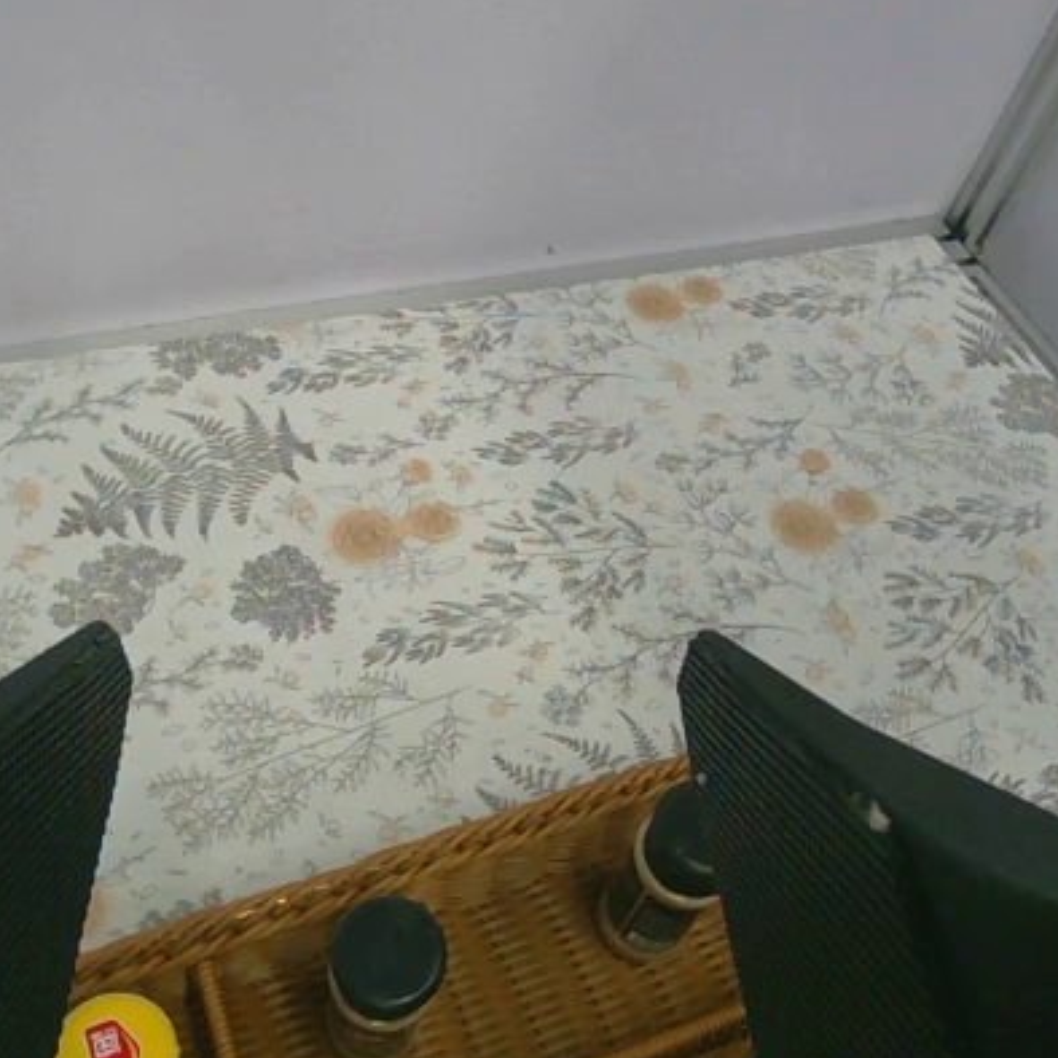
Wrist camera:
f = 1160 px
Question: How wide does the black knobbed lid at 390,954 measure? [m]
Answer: The width of the black knobbed lid at 390,954 is 0.040 m.

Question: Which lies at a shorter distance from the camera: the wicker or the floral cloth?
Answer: Looking at the wicker and the floral cloth, the camera sits closer to the wicker.

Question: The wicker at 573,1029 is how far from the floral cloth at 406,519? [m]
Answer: In the real scene, the floral cloth at 406,519 and the wicker at 573,1029 are separated by 0.289 m, point to point.

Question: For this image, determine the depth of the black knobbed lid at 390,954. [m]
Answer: From where the picture was taken, the black knobbed lid at 390,954 is about 0.401 m away.

